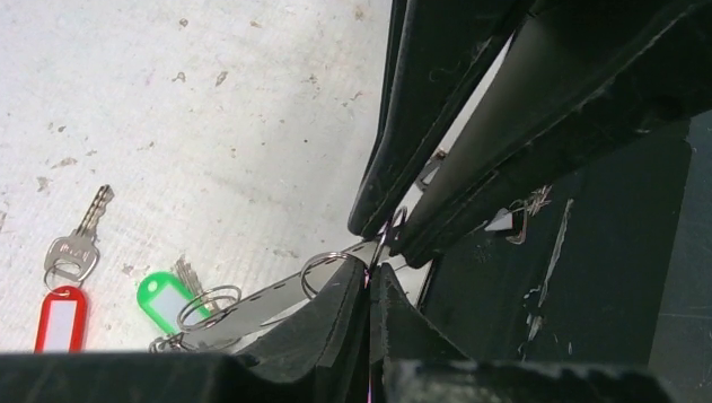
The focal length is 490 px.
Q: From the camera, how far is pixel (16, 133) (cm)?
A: ~28.3 centimeters
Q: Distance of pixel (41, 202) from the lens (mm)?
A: ~273 millimeters
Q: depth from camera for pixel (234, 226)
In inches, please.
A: ~10.9 inches
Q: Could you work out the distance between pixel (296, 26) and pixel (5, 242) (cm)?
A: ~20.3 centimeters
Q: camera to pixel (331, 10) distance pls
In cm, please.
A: ~31.7 centimeters
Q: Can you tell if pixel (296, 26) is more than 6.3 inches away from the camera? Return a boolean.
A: true
